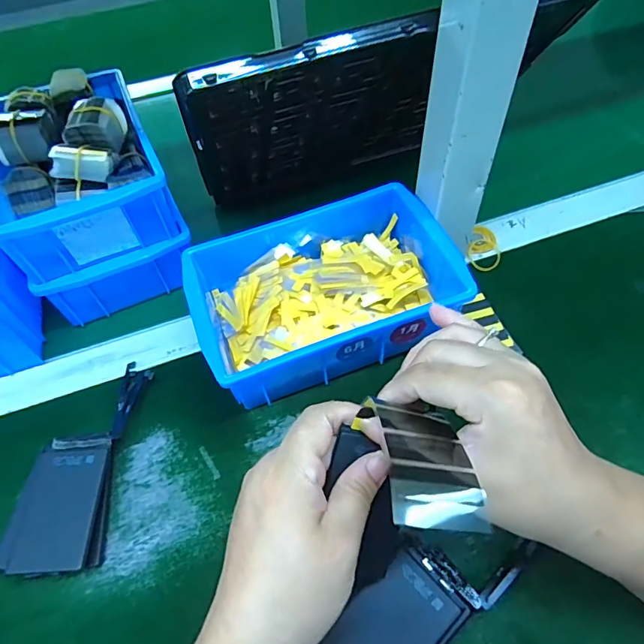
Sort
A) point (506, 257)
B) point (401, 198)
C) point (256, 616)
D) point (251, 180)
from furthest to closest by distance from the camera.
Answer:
point (251, 180) → point (506, 257) → point (401, 198) → point (256, 616)

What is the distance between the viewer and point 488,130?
12.59 inches

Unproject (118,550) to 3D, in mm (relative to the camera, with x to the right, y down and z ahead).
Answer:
(-134, 151, 307)

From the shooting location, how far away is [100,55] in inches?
31.93

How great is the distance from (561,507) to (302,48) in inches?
11.17

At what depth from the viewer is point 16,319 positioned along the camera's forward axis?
37.7 cm

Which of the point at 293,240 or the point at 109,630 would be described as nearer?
the point at 109,630

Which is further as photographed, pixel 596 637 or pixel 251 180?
pixel 251 180

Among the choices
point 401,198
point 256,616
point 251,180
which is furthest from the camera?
point 251,180

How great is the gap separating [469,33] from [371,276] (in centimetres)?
18.3

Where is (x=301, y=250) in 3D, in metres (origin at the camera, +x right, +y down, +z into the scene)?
(-0.019, -0.065, 0.422)

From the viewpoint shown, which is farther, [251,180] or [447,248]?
[251,180]

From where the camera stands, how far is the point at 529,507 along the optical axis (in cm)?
20.4

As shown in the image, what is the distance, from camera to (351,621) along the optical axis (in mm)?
259

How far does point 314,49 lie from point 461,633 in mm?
358

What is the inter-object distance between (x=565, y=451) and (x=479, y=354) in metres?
0.056

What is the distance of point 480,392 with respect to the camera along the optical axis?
0.670 feet

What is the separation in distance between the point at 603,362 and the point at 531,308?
7.0 cm

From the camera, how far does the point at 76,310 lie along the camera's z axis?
1.327 ft

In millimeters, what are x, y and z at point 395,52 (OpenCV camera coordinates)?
(67, -246, 424)

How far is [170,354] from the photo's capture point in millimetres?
395

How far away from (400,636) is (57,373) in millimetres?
327

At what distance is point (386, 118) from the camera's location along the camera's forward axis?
1.525ft
